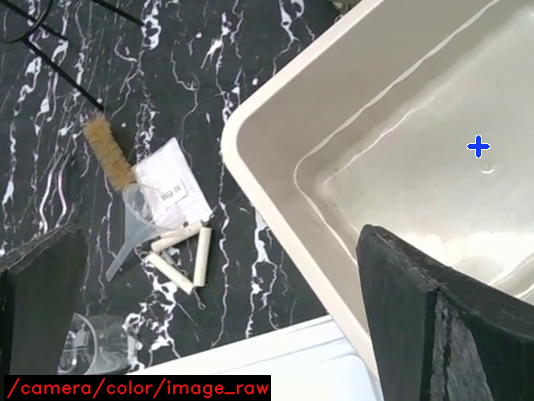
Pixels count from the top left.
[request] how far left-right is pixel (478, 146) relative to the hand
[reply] right 199 mm
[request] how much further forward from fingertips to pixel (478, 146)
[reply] 200 mm
